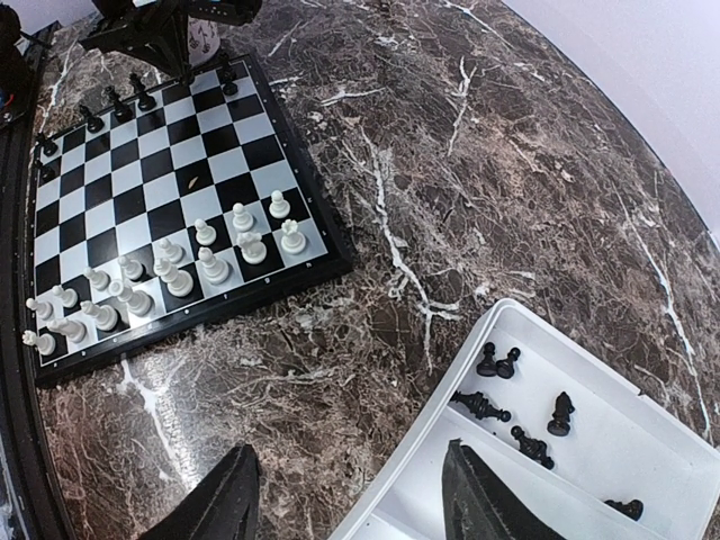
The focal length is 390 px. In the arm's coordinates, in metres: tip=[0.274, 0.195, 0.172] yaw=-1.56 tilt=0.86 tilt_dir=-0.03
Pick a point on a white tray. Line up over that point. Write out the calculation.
White tray: pixel (626, 450)
Spot straight below the gripper: (341, 444)
Offset right in the image: about 0.228 m
Offset up in the image: about -0.028 m
Image right, in the arm's axes = (cos(yaw), sin(yaw)) = (cos(-1.56), sin(-1.56)) = (0.011, -1.000)
Image up, in the arm's axes = (-sin(yaw), cos(yaw)) = (1.000, 0.011)
Move = offset right * image right + offset up * image up = 0.228 * (0.011, -1.000) + (-0.028) * (1.000, 0.011) = (-0.025, -0.228) m
Goal = tip + move = (0.274, 0.195) + (-0.025, -0.228) = (0.249, -0.033) m
Length of the move = sqrt((-0.025)^2 + (-0.228)^2) = 0.229 m
Lined up before moving (within 0.02 m)? 0.229 >= 0.02, so no
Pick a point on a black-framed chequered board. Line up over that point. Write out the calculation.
Black-framed chequered board: pixel (133, 185)
Spot straight below the gripper: (341, 444)
Offset right in the image: about -0.188 m
Offset up in the image: about 0.201 m
Image right, in the arm's axes = (cos(yaw), sin(yaw)) = (cos(-1.56), sin(-1.56)) = (0.011, -1.000)
Image up, in the arm's axes = (-sin(yaw), cos(yaw)) = (1.000, 0.011)
Move = offset right * image right + offset up * image up = -0.188 * (0.011, -1.000) + 0.201 * (1.000, 0.011) = (0.199, 0.190) m
Goal = tip + move = (0.274, 0.195) + (0.199, 0.190) = (0.473, 0.385) m
Length of the move = sqrt(0.199^2 + 0.190^2) = 0.275 m
Lined up before moving (within 0.02 m)? 0.275 >= 0.02, so no
